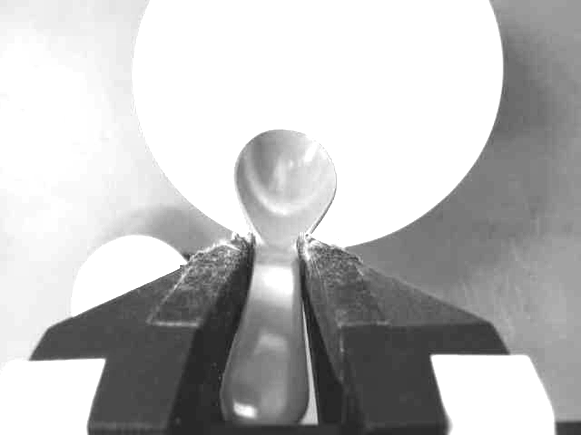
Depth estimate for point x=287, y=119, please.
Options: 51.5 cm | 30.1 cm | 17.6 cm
30.1 cm

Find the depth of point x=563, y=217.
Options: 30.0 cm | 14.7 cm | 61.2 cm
30.0 cm

